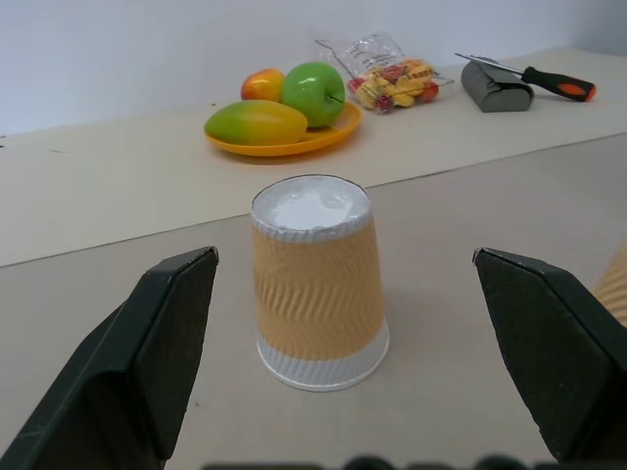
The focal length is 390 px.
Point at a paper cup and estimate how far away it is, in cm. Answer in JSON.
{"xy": [320, 318], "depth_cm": 16.5}
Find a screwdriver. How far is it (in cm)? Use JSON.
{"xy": [580, 90], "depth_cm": 49.9}
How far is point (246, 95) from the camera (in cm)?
48.9
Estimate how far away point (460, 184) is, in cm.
34.5
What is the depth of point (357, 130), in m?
0.479
